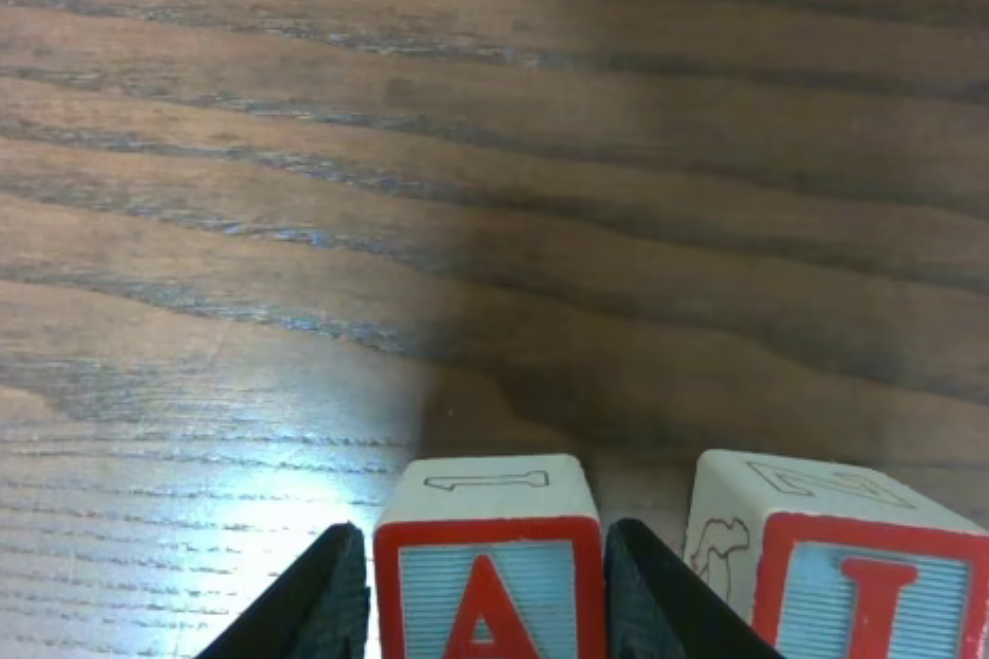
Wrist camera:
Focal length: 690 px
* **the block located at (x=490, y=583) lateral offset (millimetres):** 2 to the right
